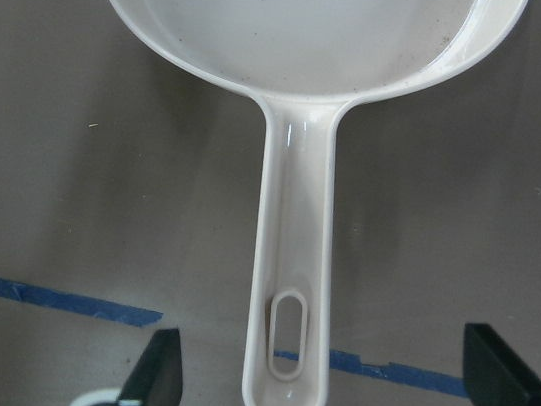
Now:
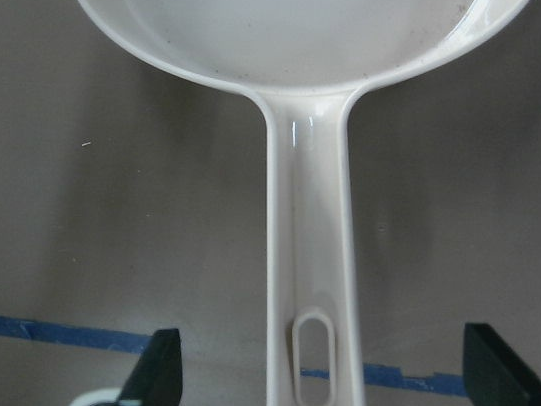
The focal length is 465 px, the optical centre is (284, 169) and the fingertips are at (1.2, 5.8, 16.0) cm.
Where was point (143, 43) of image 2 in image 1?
[158, 38]
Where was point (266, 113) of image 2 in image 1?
[267, 114]
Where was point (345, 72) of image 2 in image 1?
[337, 85]
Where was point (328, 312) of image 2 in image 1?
[303, 293]
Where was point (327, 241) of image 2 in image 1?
[310, 231]
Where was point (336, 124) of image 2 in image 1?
[327, 131]
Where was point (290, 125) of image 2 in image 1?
[286, 127]
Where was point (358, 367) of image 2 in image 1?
[325, 342]
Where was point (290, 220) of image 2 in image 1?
[281, 210]
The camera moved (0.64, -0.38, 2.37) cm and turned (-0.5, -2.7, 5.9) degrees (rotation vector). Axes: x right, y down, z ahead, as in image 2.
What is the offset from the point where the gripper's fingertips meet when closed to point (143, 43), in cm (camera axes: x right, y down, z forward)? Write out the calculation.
In image 1: (158, 38)
Lens distortion: small
Corrected for the turn = (158, 38) rotated by (0.5, 2.7, -5.9) degrees = (168, 48)
Parallax in x = 168 − 143 = 25 px
Pixels from centre = 168 − 284 = -116 px
Depth = (focal length × move right − pixels from centre × move ahead) ÷ parallax = (465 × 0.64 − (-116) × 2.37) ÷ 25 = (297.6 − (-274.92)) ÷ 25 = 572.52 ÷ 25 = 22.9 cm
Right of the camera = (x − centre x) × depth ÷ focal length = (143 − 284) × 22.9 ÷ 465 = -6.9 cm
Down from the camera = (y − centre y) × depth ÷ focal length = (43 − 169) × 22.9 ÷ 465 = -6.2 cm
Offset = (right, down, depth) − fingertips = (-6.9, -6.2, 22.9) − (1.2, 5.8, 16.0) = (-8.1, -12.0, 6.9) cm
Between the fingers? no
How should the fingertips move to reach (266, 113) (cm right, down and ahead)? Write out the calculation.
In image 1: (267, 114)
Lens distortion: small
Corrected for the turn = (267, 114) rotated by (0.5, 2.7, -5.9) degrees = (283, 111)
Parallax in x = 283 − 266 = 17 px
Pixels from centre = 283 − 284 = -1 px
Depth = (focal length × move right − pixels from centre × move ahead) ÷ parallax = (465 × 0.64 − (-1) × 2.37) ÷ 17 = (297.6 − (-2.37)) ÷ 17 = 299.97 ÷ 17 = 17.6 cm
Right of the camera = (x − centre x) × depth ÷ focal length = (266 − 284) × 17.6 ÷ 465 = -0.7 cm
Down from the camera = (y − centre y) × depth ÷ focal length = (113 − 169) × 17.6 ÷ 465 = -2.1 cm
Offset = (right, down, depth) − fingertips = (-0.7, -2.1, 17.6) − (1.2, 5.8, 16.0) = (-1.9, -7.9, 1.6) cm
Between the fingers? no
